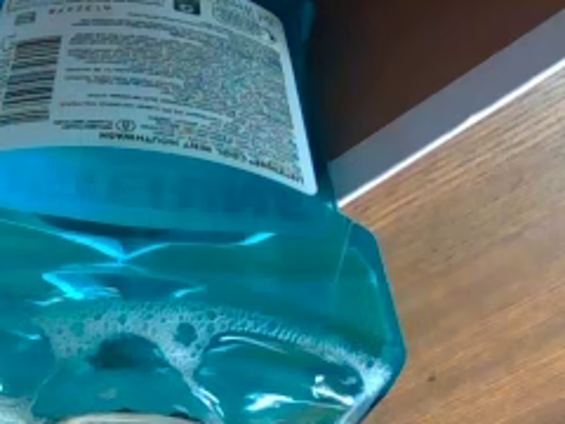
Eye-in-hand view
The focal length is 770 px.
The range from the camera to point (559, 111) is 25.7 cm.
Along the camera's viewing axis, point (490, 352) is 30.8 cm out.
Compared with point (408, 24), point (417, 286) is farther from the lens by 10.1 cm.
Point (507, 191) and point (408, 24) are 10.4 cm apart.
In this image, the depth of point (507, 191) is roughly 27.0 cm.
A straight line from point (439, 222) to point (446, 118) would be 12.5 cm long.
